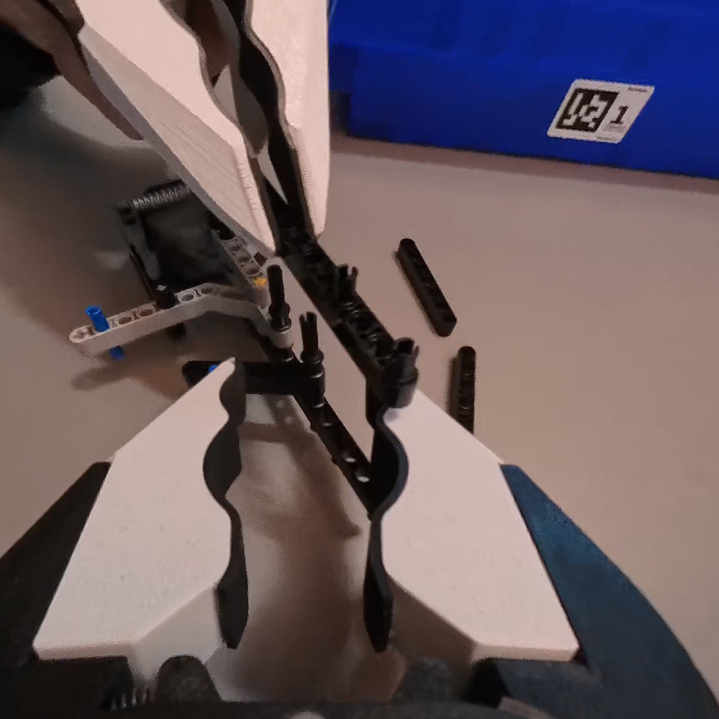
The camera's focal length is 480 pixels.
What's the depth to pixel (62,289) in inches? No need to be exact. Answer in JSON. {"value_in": 8}
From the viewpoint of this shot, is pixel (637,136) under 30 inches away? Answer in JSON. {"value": true}
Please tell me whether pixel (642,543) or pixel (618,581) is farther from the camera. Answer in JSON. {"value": "pixel (642,543)"}
